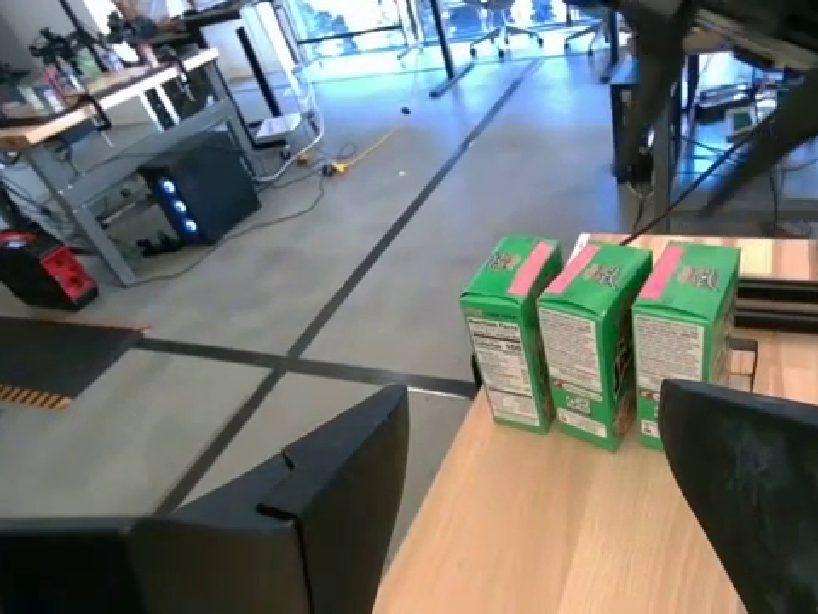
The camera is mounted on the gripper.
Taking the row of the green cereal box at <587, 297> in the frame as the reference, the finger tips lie below it.
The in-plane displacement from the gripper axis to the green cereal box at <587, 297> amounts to 0.050 metres to the right and 0.045 metres down.
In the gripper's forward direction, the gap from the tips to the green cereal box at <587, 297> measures 0.205 metres.
